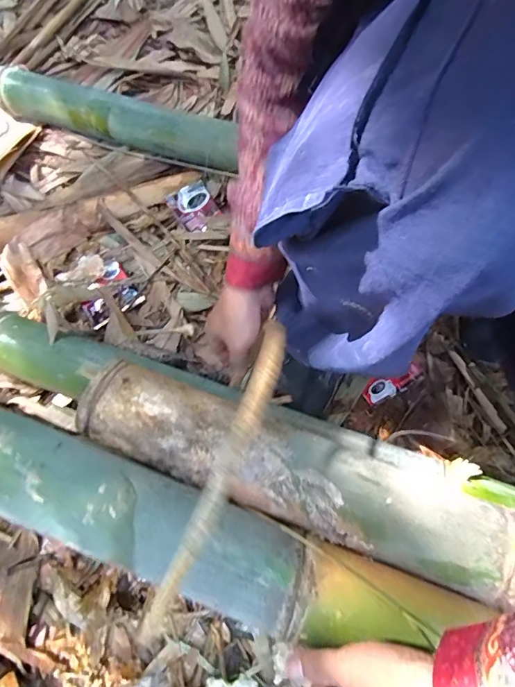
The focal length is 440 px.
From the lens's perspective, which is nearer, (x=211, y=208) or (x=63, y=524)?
(x=63, y=524)

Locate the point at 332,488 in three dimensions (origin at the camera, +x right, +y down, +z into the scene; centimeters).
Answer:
(7.1, 13.7, 41.8)

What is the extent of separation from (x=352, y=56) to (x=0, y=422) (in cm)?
43.4

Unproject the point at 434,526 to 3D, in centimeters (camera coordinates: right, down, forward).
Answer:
(16.4, 16.9, 40.7)

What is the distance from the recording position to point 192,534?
324 mm

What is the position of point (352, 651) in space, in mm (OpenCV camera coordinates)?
(73, 236, 337)

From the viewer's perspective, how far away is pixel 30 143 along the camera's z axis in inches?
31.62

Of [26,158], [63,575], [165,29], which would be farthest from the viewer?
[165,29]

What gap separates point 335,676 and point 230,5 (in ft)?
3.772

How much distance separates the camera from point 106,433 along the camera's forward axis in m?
0.457

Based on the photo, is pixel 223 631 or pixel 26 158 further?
pixel 26 158

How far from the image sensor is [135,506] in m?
0.404

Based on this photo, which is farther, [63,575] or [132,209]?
[132,209]

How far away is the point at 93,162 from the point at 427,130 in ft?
2.445

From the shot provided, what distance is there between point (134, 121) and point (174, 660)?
2.621 ft

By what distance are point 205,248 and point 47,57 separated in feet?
1.878

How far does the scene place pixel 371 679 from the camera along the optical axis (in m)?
0.318

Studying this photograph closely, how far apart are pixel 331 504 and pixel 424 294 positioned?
10.77 inches

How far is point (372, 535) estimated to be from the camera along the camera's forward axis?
412 millimetres

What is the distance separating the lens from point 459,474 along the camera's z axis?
0.501 metres

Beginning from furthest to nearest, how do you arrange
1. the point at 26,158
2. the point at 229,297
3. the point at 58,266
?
the point at 26,158
the point at 58,266
the point at 229,297

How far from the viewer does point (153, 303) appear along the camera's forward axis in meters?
0.671

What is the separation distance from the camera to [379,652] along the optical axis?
0.330 metres
